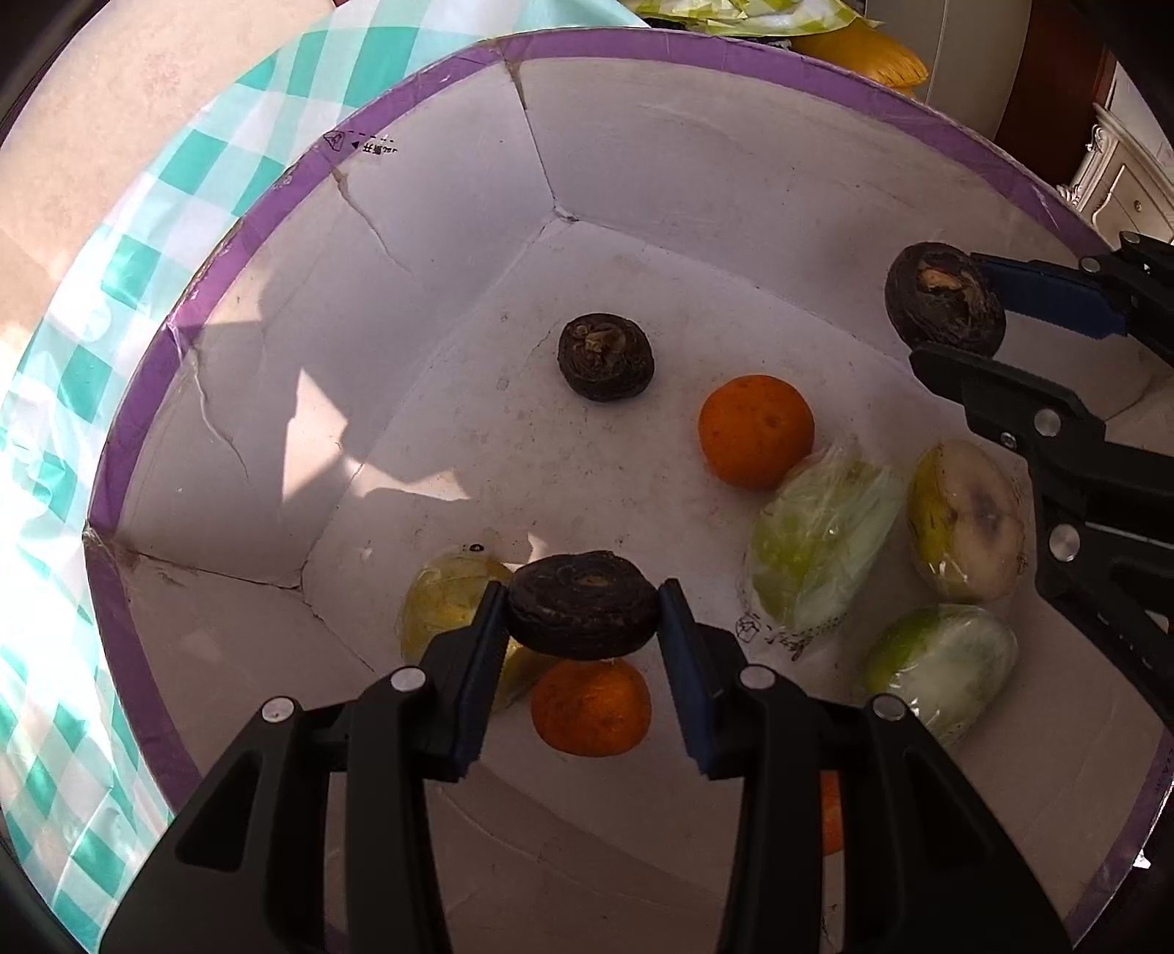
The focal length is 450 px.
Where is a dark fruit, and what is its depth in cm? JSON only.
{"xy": [585, 607], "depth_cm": 10.8}
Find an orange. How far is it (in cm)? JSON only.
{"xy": [756, 425], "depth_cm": 13.7}
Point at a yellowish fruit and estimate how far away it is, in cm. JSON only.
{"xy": [963, 508], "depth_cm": 11.1}
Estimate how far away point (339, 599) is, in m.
0.176
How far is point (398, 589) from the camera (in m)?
0.174
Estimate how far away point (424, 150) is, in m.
0.137
